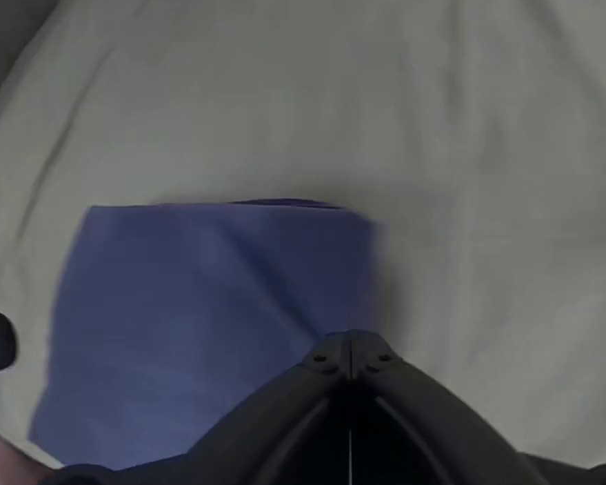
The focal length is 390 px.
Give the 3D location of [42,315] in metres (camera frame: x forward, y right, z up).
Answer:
(0.329, -0.252, -0.080)

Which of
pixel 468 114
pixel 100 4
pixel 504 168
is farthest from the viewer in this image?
pixel 100 4

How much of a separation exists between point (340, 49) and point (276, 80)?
6.1 centimetres

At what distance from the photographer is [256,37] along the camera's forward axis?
13.83 inches

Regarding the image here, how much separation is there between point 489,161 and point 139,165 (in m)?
0.297

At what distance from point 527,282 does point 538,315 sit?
19 mm

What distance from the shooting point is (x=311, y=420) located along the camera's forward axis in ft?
0.245

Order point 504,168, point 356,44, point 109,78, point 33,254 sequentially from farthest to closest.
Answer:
point 109,78 > point 33,254 > point 356,44 > point 504,168

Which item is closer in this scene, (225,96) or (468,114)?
(468,114)

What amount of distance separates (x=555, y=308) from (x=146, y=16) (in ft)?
1.998

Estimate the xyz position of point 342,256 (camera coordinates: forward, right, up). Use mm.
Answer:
(206, 20, -7)

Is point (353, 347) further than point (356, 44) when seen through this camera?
No

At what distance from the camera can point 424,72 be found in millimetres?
258

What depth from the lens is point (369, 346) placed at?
3.87 inches

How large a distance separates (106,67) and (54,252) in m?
0.275

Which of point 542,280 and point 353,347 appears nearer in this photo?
point 353,347

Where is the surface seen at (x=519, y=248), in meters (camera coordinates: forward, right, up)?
(0.193, 0.117, -0.006)

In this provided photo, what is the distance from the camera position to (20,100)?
0.597 meters

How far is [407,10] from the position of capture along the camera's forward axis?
288mm

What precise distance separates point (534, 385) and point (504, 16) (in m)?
0.270

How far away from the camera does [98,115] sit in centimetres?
41.8

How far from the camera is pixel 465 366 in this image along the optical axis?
0.185 m

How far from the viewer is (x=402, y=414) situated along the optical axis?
0.234 feet
